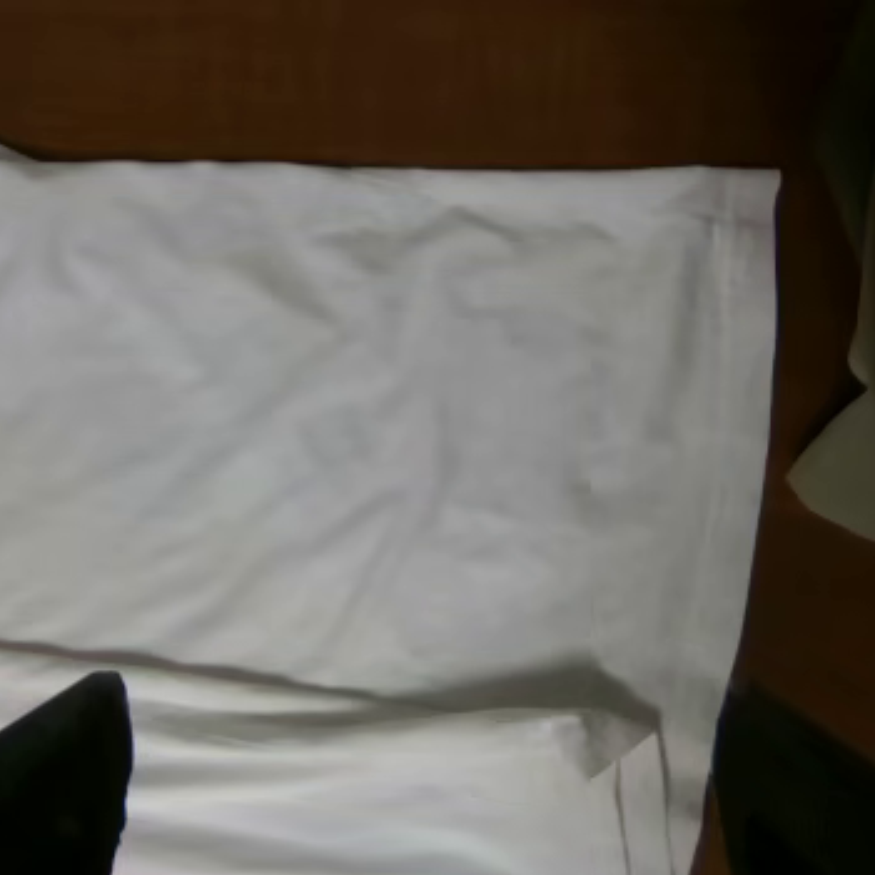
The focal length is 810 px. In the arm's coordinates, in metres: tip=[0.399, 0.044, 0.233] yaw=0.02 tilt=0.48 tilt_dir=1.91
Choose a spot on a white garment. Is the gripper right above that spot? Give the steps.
White garment: pixel (300, 425)
Where the gripper would land: (519, 544)
Error right in the picture ≈ -0.094 m
Error up in the picture ≈ 0.049 m
Picture right, in the arm's axes = (cos(yaw), sin(yaw)) = (cos(0.02), sin(0.02)) = (1.000, 0.020)
Picture up, in the arm's axes = (-sin(yaw), cos(yaw)) = (-0.020, 1.000)
Move = error right × picture right + error up × picture up = -0.094 × (1.000, 0.020) + 0.049 × (-0.020, 1.000) = (-0.095, 0.047) m
New position = tip + move = (0.399, 0.044) + (-0.095, 0.047) = (0.304, 0.091) m
Distance to move = √((-0.095)² + 0.047²) = 0.106 m
Lined up (within 0.02 m)? 0.106 ≥ 0.02, so no
